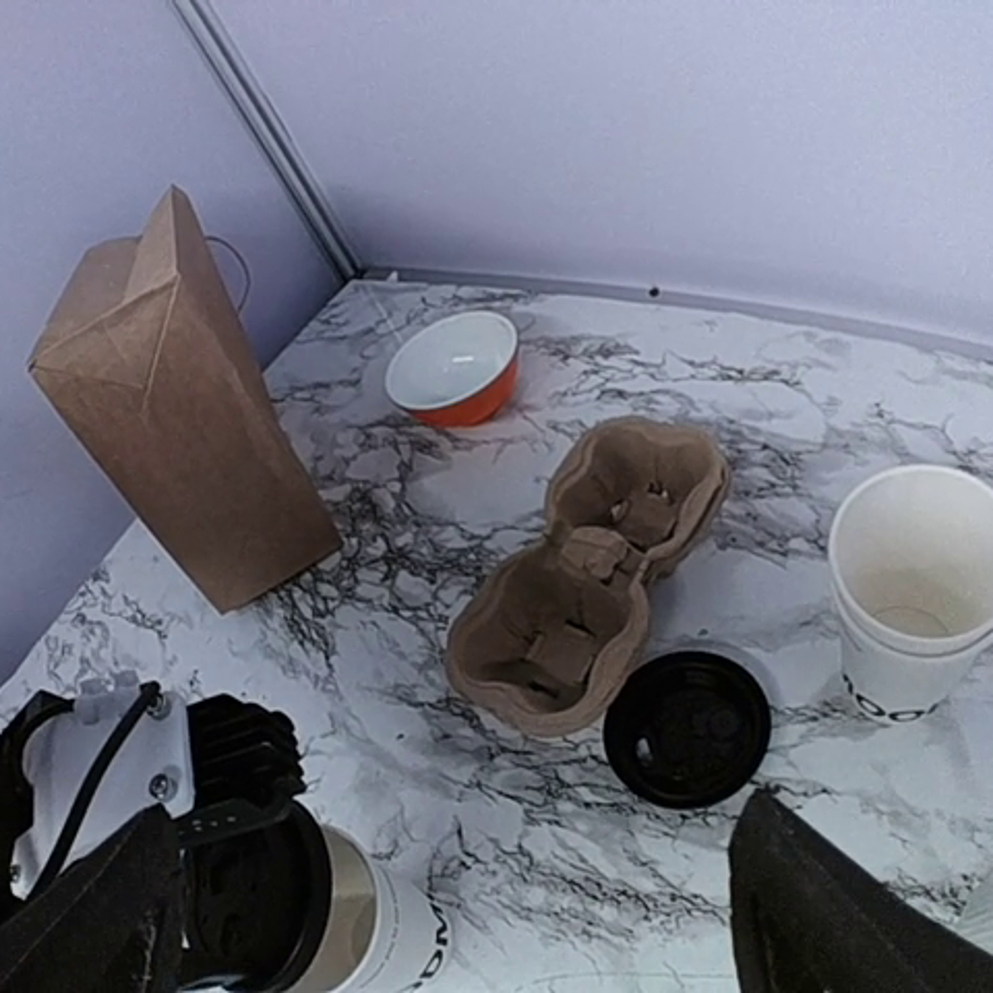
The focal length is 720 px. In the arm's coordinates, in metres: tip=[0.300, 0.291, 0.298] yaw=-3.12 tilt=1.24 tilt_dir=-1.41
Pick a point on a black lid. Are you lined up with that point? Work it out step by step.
Black lid: at (687, 718)
Going straight down, the gripper lands at: (673, 967)
Offset right in the picture ≈ 0.028 m
Offset up in the picture ≈ 0.135 m
Picture right, in the arm's axes = (cos(yaw), sin(yaw)) = (cos(-3.12), sin(-3.12)) = (-1.000, -0.022)
Picture up, in the arm's axes = (-sin(yaw), cos(yaw)) = (0.022, -1.000)
Move = offset right · picture right + offset up · picture up = 0.028 · (-1.000, -0.022) + 0.135 · (0.022, -1.000) = (-0.025, -0.136) m
Goal = tip + move = (0.300, 0.291) + (-0.025, -0.136) = (0.275, 0.155) m
Distance to move = √((-0.025)² + (-0.136)²) = 0.138 m
Lined up (within 0.02 m)? 0.138 ≥ 0.02, so no
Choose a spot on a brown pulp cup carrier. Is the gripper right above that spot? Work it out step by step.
Brown pulp cup carrier: at (545, 642)
Going straight down, the gripper lands at: (673, 967)
Offset right in the picture ≈ -0.047 m
Offset up in the picture ≈ 0.200 m
Picture right, in the arm's axes = (cos(yaw), sin(yaw)) = (cos(-3.12), sin(-3.12)) = (-1.000, -0.022)
Picture up, in the arm's axes = (-sin(yaw), cos(yaw)) = (0.022, -1.000)
Move = offset right · picture right + offset up · picture up = -0.047 · (-1.000, -0.022) + 0.200 · (0.022, -1.000) = (0.051, -0.199) m
Goal = tip + move = (0.300, 0.291) + (0.051, -0.199) = (0.351, 0.092) m
Distance to move = √(0.051² + (-0.199)²) = 0.205 m
Lined up (within 0.02 m)? 0.205 ≥ 0.02, so no
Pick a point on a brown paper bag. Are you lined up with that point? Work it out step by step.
Brown paper bag: at (141, 360)
Going straight down, the gripper lands at: (673, 967)
Offset right in the picture ≈ -0.234 m
Offset up in the picture ≈ 0.326 m
Picture right, in the arm's axes = (cos(yaw), sin(yaw)) = (cos(-3.12), sin(-3.12)) = (-1.000, -0.022)
Picture up, in the arm's axes = (-sin(yaw), cos(yaw)) = (0.022, -1.000)
Move = offset right · picture right + offset up · picture up = -0.234 · (-1.000, -0.022) + 0.326 · (0.022, -1.000) = (0.241, -0.321) m
Goal = tip + move = (0.300, 0.291) + (0.241, -0.321) = (0.541, -0.030) m
Distance to move = √(0.241² + (-0.321)²) = 0.401 m
Lined up (within 0.02 m)? 0.401 ≥ 0.02, so no
